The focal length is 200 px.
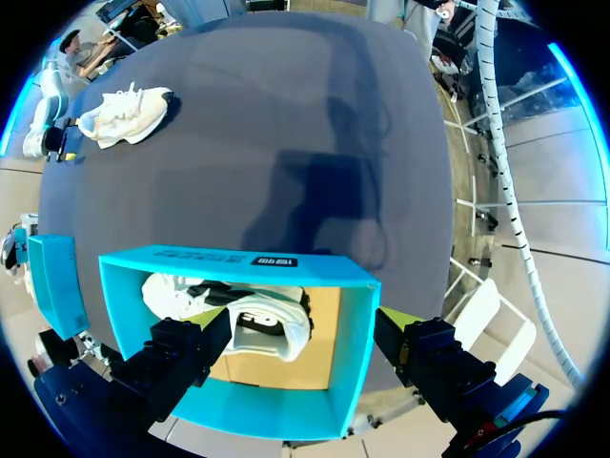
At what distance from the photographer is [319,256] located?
0.310 meters

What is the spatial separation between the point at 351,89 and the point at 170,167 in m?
0.378

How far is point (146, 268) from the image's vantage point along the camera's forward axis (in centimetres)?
17.8

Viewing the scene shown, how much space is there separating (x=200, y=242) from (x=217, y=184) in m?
0.104

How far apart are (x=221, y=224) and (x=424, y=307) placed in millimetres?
420

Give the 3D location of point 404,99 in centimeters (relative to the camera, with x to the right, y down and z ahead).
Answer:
(21.2, -28.0, 31.6)

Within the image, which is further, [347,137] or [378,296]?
[347,137]

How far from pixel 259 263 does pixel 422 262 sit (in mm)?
298

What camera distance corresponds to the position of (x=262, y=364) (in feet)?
1.072

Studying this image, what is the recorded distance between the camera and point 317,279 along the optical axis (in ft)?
0.612

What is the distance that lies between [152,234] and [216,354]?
0.346 metres

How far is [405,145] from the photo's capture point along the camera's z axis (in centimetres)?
32.1

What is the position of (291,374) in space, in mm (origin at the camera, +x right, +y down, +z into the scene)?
(-25, 280, 330)

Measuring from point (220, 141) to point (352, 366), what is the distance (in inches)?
16.22

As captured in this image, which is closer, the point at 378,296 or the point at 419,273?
the point at 378,296

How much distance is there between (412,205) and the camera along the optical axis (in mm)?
328

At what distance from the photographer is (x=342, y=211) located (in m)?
0.323

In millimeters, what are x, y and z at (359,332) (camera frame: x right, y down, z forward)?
(68, 120, 216)

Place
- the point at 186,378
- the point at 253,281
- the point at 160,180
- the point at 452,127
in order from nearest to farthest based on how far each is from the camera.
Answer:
the point at 186,378 < the point at 253,281 < the point at 160,180 < the point at 452,127

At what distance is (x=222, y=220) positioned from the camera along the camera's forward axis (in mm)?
316

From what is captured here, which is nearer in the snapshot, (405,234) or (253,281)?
(253,281)

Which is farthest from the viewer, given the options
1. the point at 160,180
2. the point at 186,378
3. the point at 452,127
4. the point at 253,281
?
the point at 452,127

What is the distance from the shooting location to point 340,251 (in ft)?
1.068
